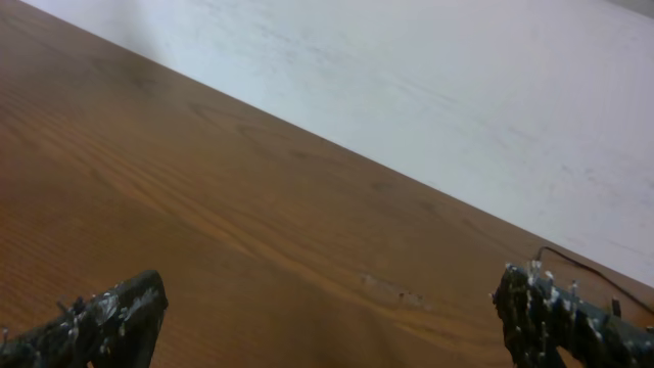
Could you check if the point at x=561, y=345 is closer to the camera than 31 millimetres? Answer in JSON.
Answer: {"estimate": false}
Depth comparison between the point at x=74, y=248 and the point at x=314, y=188: which is farther? Answer in JSON.
Answer: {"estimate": "point at x=314, y=188"}
Find the real distance, not the image one, between the point at x=451, y=264 and the point at x=274, y=173. Report lengths in mm. Roughly is fine. Answer in JSON.
Answer: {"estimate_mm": 267}
